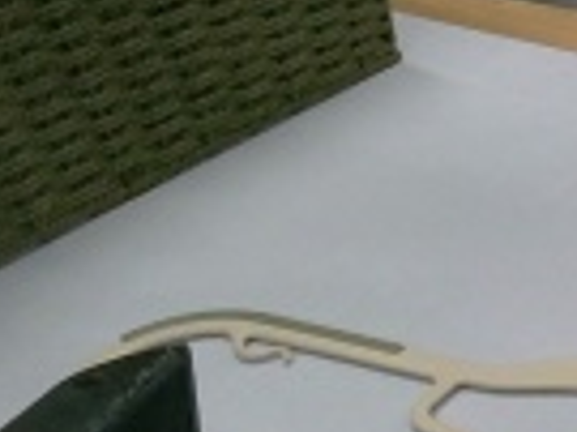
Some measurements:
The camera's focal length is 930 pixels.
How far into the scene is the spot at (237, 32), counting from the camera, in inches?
20.3 in.

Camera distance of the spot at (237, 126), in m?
0.528 m.

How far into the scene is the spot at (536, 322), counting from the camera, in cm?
34.3 cm.

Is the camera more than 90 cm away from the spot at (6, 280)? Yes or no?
No.

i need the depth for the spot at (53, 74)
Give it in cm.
46.9 cm.

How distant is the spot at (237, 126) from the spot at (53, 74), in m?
0.099 m.

